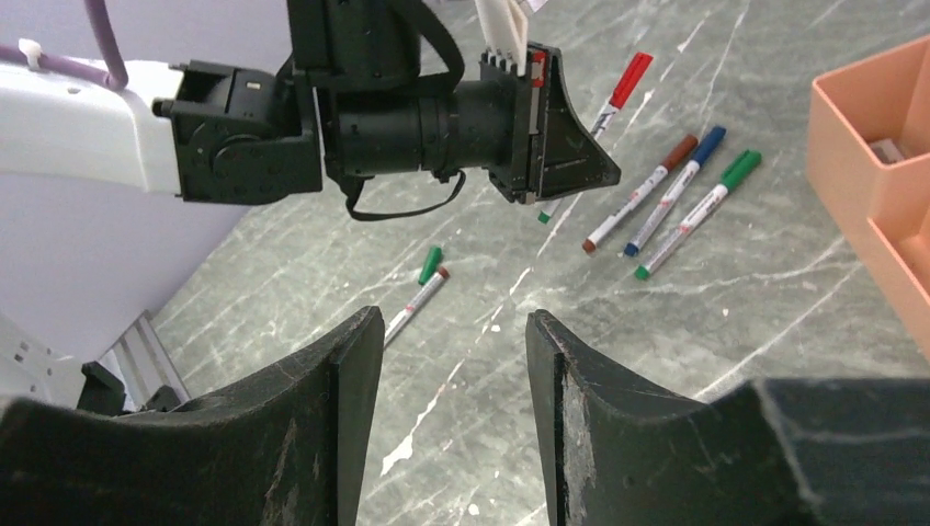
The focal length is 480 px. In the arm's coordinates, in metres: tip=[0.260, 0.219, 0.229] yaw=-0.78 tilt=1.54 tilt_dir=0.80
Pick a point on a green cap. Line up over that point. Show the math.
Green cap: at (747, 161)
Spot straight below the gripper: (616, 480)
Error right in the image ~ 0.149 m
Error up in the image ~ 0.219 m
Image right, in the arm's axes = (cos(yaw), sin(yaw)) = (cos(-0.78), sin(-0.78)) = (0.711, -0.703)
Image up, in the arm's axes = (-sin(yaw), cos(yaw)) = (0.703, 0.711)
Move = error right * image right + error up * image up = 0.149 * (0.711, -0.703) + 0.219 * (0.703, 0.711) = (0.260, 0.051) m
New position = tip + move = (0.260, 0.219) + (0.260, 0.051) = (0.520, 0.270) m
Distance to move = sqrt(0.260**2 + 0.051**2) = 0.265 m
Lined up to begin with (within 0.02 m)? 0.265 >= 0.02, so no
